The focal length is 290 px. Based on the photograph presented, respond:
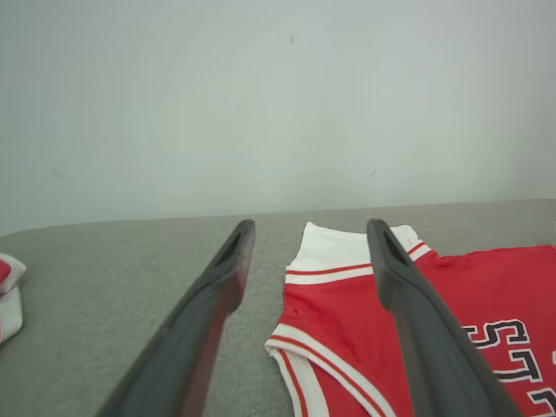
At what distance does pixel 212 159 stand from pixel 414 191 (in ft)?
1.424

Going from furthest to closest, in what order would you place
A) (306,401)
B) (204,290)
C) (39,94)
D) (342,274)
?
(39,94) > (342,274) > (306,401) > (204,290)

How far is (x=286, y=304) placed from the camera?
0.239 meters

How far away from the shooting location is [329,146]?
1.766ft

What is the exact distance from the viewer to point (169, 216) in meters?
0.548

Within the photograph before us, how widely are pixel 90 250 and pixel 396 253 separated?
0.342 metres

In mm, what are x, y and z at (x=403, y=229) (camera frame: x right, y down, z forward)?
(144, 24, 316)

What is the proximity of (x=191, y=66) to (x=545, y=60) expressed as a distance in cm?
70.8

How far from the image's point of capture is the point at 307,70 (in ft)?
1.558

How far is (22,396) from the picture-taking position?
181 mm

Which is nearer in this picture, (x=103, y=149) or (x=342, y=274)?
(x=342, y=274)

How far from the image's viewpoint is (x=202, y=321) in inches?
2.83

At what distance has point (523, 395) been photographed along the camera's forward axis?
6.75 inches

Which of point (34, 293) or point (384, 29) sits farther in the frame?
point (384, 29)

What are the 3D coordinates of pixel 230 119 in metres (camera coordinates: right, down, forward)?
(-0.082, -0.153, 0.492)

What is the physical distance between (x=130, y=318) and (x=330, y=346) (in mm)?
158

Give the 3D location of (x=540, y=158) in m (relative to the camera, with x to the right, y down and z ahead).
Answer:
(0.641, -0.122, 0.620)

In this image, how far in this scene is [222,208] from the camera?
557 millimetres

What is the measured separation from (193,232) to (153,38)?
1.005 ft

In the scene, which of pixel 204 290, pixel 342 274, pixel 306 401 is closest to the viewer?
pixel 204 290

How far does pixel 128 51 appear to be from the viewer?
0.433 metres

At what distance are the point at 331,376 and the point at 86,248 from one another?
29.2 cm

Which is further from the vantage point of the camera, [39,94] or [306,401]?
[39,94]
